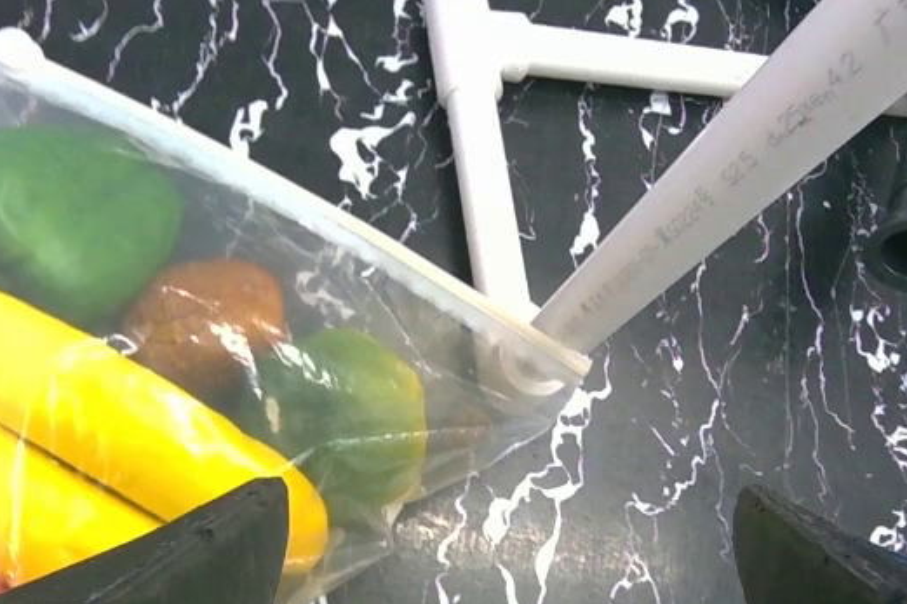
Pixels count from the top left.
Question: If you start at the green pepper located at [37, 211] and move toward the bag located at [110, 331] in the picture, do you go down or up?
a: down
b: up
Answer: a

Question: Toward which side of the image, left or right, must the green pepper move to be horizontally centred?
a: left
b: right
Answer: b

Question: Name the horizontal side of the bag located at [110, 331], as seen in the picture, where the gripper is.
a: right
b: left
Answer: a

